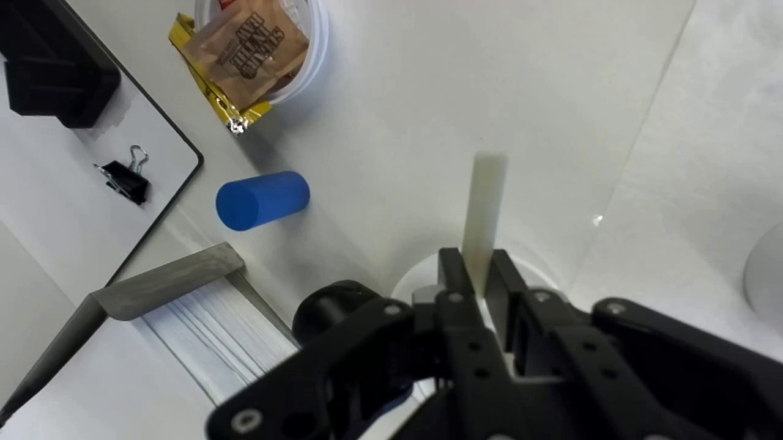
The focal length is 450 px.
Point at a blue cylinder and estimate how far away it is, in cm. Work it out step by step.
Location: (259, 199)
Edge pixels: (258, 176), (267, 222)
Span in pixels = sqrt((267 - 258)**2 + (222 - 176)**2) = 47 px
Actual span ~ 2.8 cm
Depth = focal length * actual span / span in pixels = 450 * 2.8 / 47 = 26.8 cm
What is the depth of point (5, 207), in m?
0.414
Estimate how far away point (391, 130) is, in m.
0.289
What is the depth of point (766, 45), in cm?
21.7
